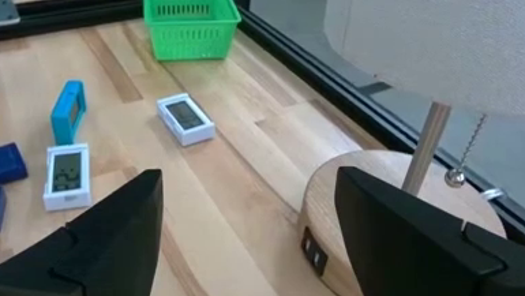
Query: Which side of centre, right or left, is the only one the dark display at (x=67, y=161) is present in? Answer in JSON.
Result: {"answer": "left"}
Query: If the gripper must move toward the white block at (x=67, y=199), should it shift right or left in this view? Answer in JSON.
Result: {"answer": "left"}
Query: If the left and right halves of the photo were swapped, would the blue charger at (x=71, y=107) end up in the right half? Answer in JSON.
Result: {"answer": "yes"}
Query: Sweeping upward from the bottom border of the picture, would the blue charger be reached after the dark display? Answer in JSON.
Result: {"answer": "yes"}
Query: Suppose the gripper picks items starting from the bottom of the frame and working up. Which of the white block at (x=67, y=199) or the blue charger does it pick second? Answer in JSON.
Result: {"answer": "the blue charger"}
